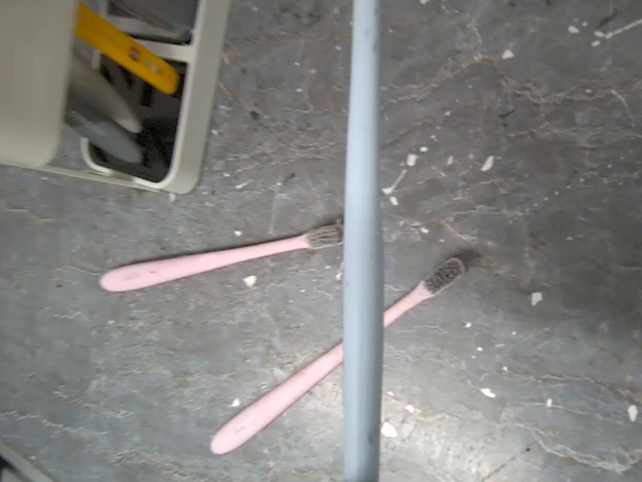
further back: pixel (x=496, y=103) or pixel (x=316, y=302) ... pixel (x=316, y=302)
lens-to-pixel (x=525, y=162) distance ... 17.1 cm
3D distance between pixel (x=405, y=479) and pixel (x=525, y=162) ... 15.8 cm
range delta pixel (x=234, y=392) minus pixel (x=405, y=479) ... 5.1 cm
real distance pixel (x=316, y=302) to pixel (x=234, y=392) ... 7.9 cm
